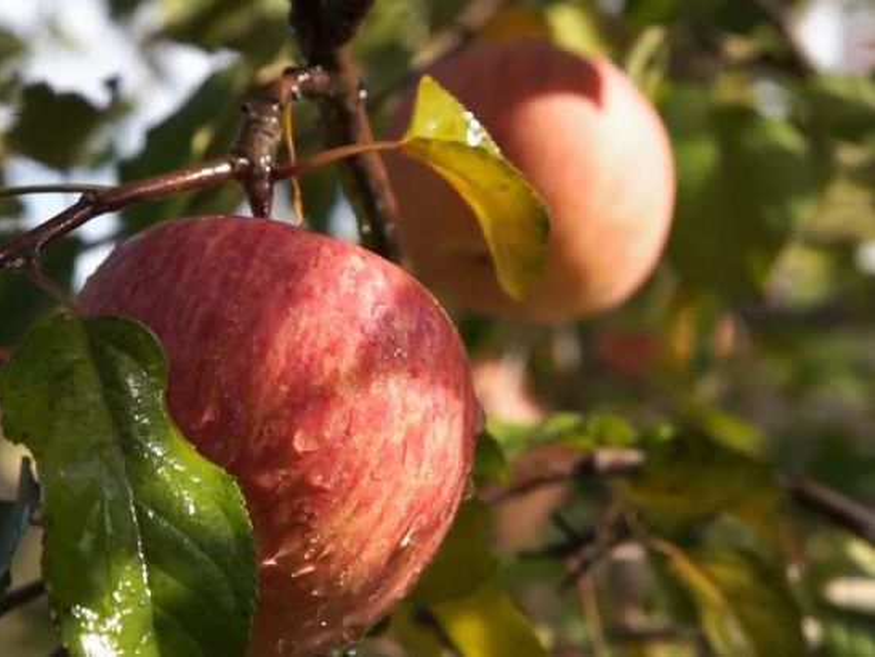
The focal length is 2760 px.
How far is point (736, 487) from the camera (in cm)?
70.0
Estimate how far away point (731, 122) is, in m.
0.82
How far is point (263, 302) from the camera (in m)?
0.51
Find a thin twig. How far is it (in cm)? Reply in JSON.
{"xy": [71, 223], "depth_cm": 51.8}
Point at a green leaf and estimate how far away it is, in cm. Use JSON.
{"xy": [481, 183], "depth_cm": 56.9}
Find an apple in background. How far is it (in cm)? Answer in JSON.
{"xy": [563, 165], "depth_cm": 74.0}
